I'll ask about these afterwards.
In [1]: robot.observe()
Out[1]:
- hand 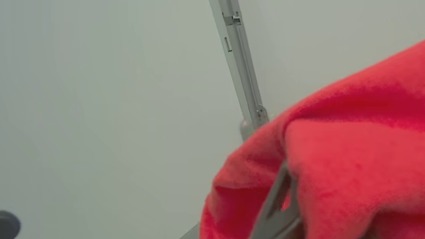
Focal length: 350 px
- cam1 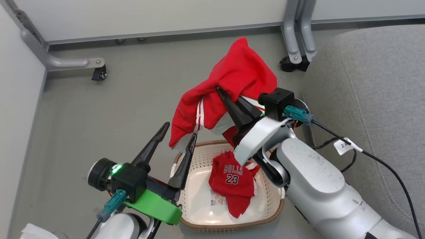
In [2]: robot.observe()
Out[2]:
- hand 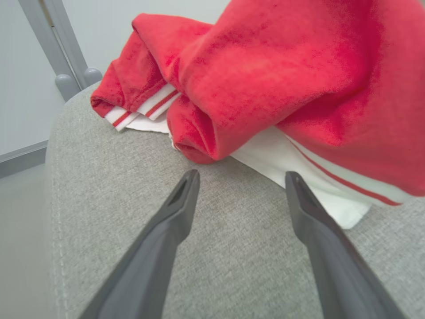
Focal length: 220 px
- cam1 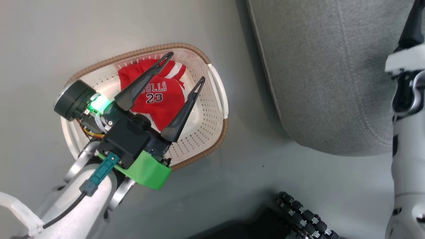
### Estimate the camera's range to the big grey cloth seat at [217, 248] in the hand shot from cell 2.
approx. 109 mm

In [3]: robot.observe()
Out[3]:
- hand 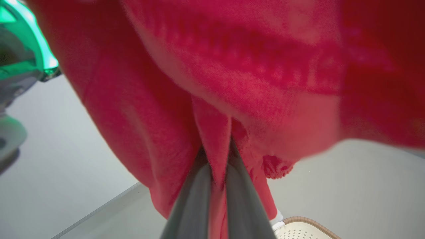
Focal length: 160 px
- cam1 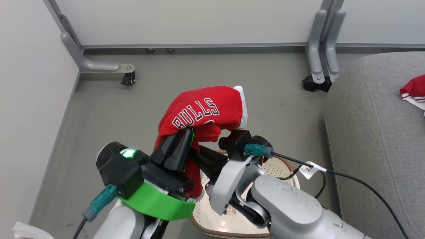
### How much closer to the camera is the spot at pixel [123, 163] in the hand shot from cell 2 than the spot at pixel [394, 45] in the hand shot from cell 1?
479 mm

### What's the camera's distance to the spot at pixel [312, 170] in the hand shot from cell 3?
approx. 622 mm

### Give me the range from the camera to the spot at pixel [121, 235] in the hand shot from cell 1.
approx. 734 mm

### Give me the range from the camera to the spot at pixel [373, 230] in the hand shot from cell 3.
approx. 438 mm

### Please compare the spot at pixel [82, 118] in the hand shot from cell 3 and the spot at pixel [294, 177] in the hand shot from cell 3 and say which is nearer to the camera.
the spot at pixel [82, 118] in the hand shot from cell 3

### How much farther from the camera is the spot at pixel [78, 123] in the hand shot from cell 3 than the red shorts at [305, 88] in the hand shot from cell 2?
441 mm

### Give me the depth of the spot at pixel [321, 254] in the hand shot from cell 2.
approx. 66 mm

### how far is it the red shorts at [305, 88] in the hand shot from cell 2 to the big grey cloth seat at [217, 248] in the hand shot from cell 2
approx. 84 mm

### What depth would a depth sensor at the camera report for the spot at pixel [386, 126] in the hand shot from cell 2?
approx. 69 mm

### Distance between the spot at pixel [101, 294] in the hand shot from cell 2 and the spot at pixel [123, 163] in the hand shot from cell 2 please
approx. 117 mm

